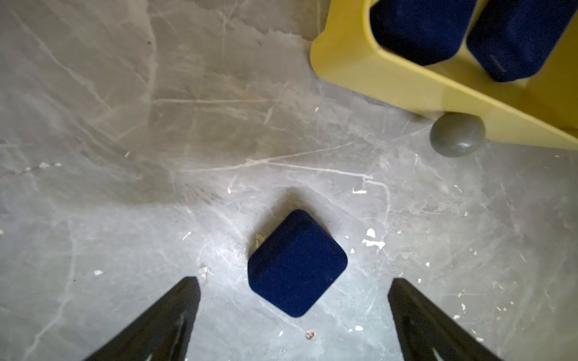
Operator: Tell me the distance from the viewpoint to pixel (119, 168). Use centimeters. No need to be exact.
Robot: 12 cm.
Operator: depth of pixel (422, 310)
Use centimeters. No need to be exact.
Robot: 7 cm.
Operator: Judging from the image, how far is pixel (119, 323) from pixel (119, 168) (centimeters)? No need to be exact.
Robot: 10 cm.
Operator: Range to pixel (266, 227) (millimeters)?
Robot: 150 mm.
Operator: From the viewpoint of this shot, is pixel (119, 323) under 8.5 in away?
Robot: Yes.
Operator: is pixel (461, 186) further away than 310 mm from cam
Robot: No.
